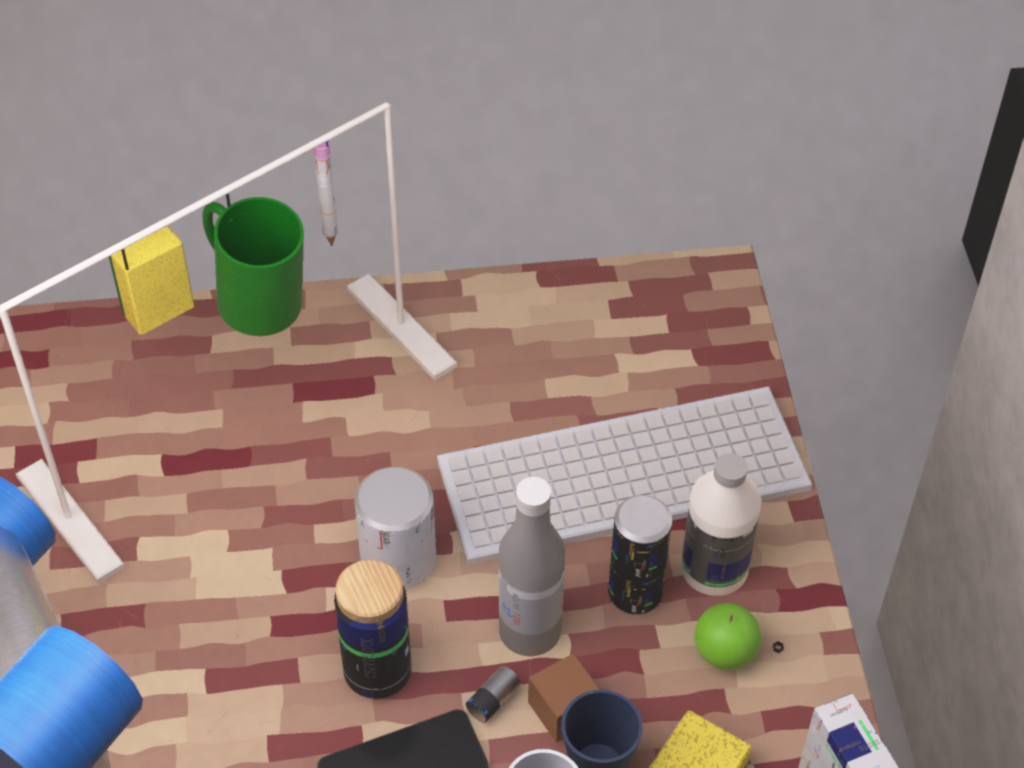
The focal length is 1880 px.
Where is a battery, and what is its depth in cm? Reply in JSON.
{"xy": [493, 694], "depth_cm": 173.6}
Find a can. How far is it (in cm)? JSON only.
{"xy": [639, 554], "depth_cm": 173.0}
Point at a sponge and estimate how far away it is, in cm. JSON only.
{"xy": [152, 280], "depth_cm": 172.0}
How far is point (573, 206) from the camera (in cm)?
338.3
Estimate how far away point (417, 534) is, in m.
1.767
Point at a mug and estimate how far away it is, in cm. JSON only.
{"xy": [257, 242], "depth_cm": 178.8}
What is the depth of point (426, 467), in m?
1.925
